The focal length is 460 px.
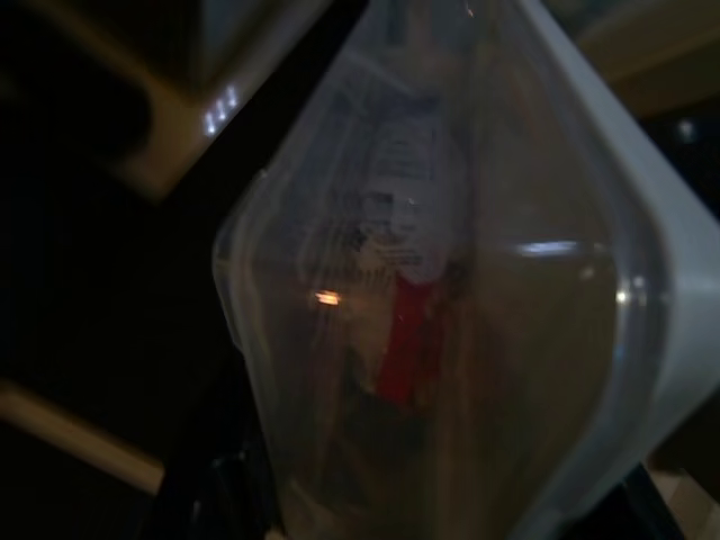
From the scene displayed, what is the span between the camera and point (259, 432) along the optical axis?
0.069 metres

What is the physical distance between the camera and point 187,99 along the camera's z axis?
812 millimetres
